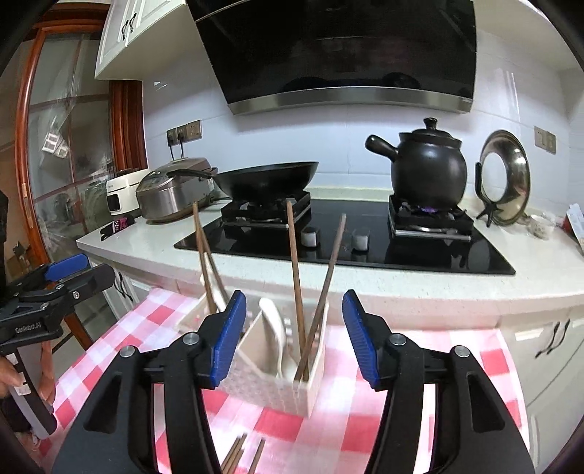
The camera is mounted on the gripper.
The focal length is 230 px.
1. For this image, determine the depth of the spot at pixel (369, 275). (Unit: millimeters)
363 millimeters.
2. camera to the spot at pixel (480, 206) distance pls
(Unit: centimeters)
62.3 centimeters.
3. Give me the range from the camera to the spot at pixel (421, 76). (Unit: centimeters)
47.9 centimeters.
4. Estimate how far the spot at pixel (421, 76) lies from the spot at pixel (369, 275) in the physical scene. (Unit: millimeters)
647 millimeters.
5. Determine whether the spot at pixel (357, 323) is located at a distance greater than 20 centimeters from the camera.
No.
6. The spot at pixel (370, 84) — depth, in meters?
0.566 meters.
